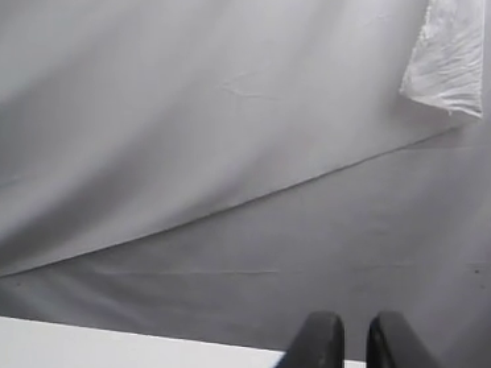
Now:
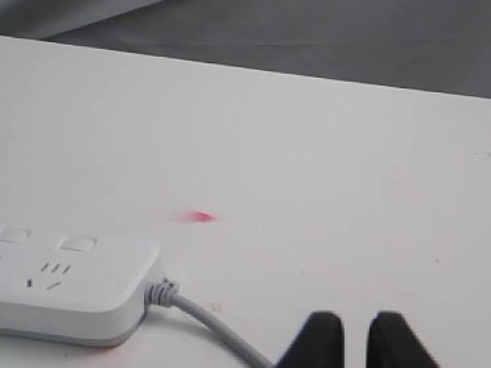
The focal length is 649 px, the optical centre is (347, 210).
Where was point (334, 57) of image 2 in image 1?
[296, 283]
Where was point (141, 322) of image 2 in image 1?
out of view
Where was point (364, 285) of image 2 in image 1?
out of view
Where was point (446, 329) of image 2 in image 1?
out of view
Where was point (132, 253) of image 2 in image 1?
out of view
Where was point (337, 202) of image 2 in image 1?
out of view
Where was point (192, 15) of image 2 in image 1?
[164, 249]
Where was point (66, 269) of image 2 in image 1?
out of view
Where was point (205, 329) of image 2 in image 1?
out of view
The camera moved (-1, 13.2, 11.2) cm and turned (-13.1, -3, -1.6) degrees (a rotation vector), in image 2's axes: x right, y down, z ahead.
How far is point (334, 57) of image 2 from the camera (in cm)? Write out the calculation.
Same point in image 1: (296, 283)
Lens distortion: small
Corrected for the turn = (296, 283) rotated by (13.1, 3, 1.6) degrees = (330, 133)
Shift in y = 133 − 57 = 76 px
Pixels from centre = 133 − 210 = -77 px
Depth = (focal length × move down − pixels from centre × move ahead) ÷ shift = (649 × 13.2 − (-77) × 11.2) ÷ 76 = (8566.8 − (-862.4)) ÷ 76 = 9429.2 ÷ 76 = 124.1 cm
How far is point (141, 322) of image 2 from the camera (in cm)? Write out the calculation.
Same point in image 1: out of view, so can't triangulate
Depth by eye ≈ 38.0 cm
